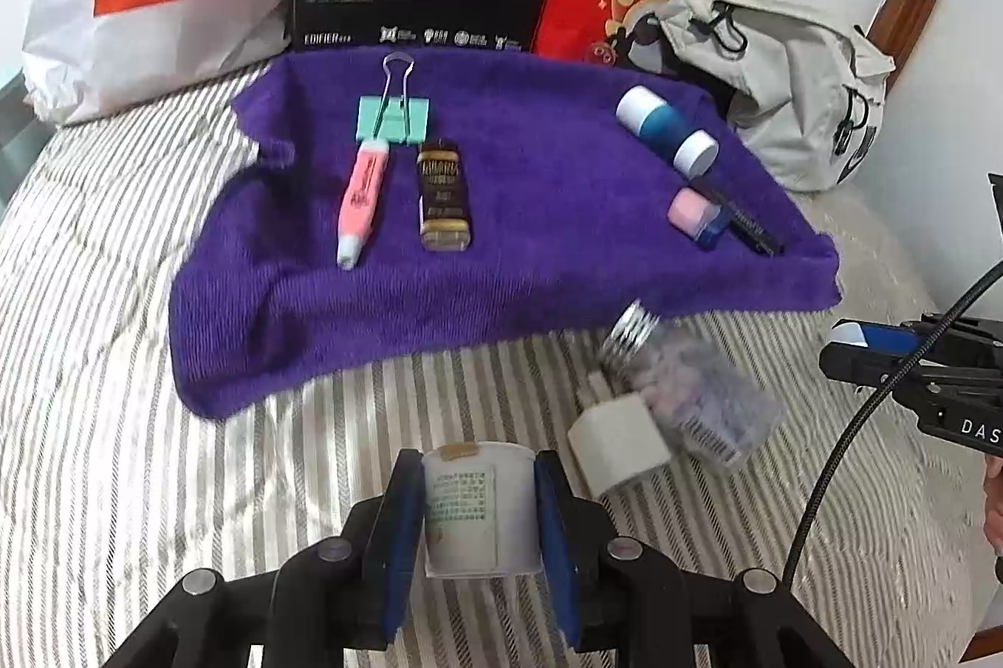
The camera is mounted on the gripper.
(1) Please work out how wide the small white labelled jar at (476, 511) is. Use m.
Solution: 0.026 metres
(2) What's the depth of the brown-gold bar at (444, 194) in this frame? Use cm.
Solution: 21.2 centimetres
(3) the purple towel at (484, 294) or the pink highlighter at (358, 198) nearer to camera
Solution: the purple towel
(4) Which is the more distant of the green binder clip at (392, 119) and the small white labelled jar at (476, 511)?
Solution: the green binder clip
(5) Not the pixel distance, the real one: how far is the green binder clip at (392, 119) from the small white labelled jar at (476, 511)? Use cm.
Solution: 22.6 centimetres
